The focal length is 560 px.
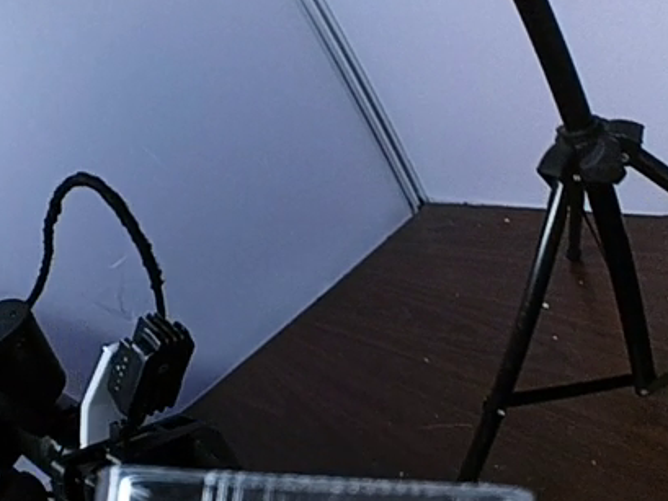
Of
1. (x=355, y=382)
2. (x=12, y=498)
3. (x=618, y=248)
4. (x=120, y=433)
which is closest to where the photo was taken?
(x=120, y=433)

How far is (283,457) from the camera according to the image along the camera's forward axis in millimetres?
565

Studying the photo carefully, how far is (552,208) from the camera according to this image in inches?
12.06

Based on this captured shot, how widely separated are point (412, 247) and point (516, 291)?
243 mm

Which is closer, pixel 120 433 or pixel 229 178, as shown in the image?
pixel 120 433

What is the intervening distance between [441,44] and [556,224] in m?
0.491

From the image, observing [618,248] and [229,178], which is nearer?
[618,248]

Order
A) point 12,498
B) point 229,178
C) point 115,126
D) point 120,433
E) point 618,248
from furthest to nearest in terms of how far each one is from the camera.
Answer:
point 229,178, point 115,126, point 12,498, point 618,248, point 120,433

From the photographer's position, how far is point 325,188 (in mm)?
902

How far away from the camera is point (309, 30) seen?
85.4 centimetres

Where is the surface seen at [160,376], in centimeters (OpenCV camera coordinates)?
(-8.9, 6.6, 27.5)

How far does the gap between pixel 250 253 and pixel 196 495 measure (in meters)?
0.788

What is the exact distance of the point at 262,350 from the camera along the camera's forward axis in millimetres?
782

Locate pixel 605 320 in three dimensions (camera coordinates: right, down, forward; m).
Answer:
(0.268, 0.071, 0.503)

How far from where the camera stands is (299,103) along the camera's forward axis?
0.860 m

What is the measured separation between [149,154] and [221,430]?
1.276 feet

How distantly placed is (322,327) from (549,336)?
0.328 m

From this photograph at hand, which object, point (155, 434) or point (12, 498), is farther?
point (12, 498)

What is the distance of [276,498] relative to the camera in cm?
6.3

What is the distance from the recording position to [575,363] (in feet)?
1.571

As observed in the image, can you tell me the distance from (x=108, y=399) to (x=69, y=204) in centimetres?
50.5

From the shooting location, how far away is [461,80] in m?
0.734

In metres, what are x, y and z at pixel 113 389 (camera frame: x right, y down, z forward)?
(-0.113, 0.073, 0.265)
